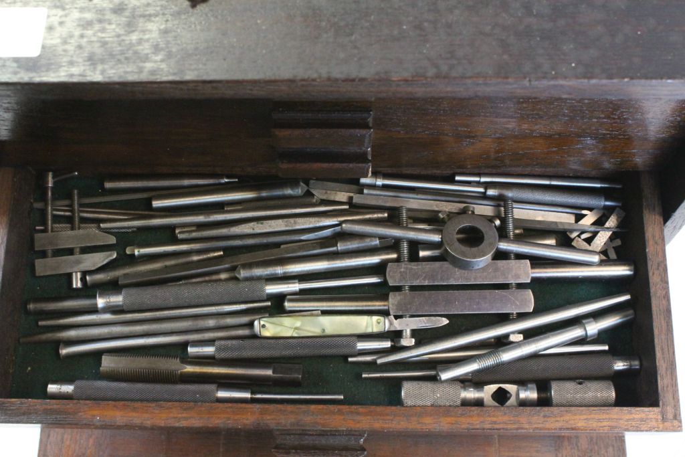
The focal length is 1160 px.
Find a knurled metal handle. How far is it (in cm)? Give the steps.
Location: (549, 369)
Edge pixels: (473, 375), (612, 364)
Size in pixels = √((612 − 473)² + (375 − 364)²) = 139 px
Real size ≈ 7.3 cm
Distance = focal length × real size / size in pixels = 1160 × 7.3 / 139 = 60.9 cm
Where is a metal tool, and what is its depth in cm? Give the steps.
Location: (170, 393)
Edge pixels: (47, 389), (341, 399)
Size in pixels = √((341 − 47)² + (399 − 389)²) = 294 px
Real size ≈ 15.2 cm
Distance = focal length × real size / size in pixels = 1160 × 15.2 / 294 = 60.0 cm
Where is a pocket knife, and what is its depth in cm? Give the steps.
Location: (340, 324)
Edge pixels: (255, 326), (448, 321)
Size in pixels = √((448 − 255)² + (326 − 321)²) = 193 px
Real size ≈ 10.3 cm
Distance = focal length × real size / size in pixels = 1160 × 10.3 / 193 = 61.9 cm
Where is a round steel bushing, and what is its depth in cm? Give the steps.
Location: (469, 241)
Edge pixels: (443, 240), (496, 243)
Size in pixels = √((496 − 443)² + (243 − 240)²) = 53 px
Real size ≈ 2.9 cm
Distance = focal length × real size / size in pixels = 1160 × 2.9 / 53 = 63.5 cm
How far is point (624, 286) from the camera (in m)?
0.627
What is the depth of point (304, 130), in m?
0.565
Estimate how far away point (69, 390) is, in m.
0.607
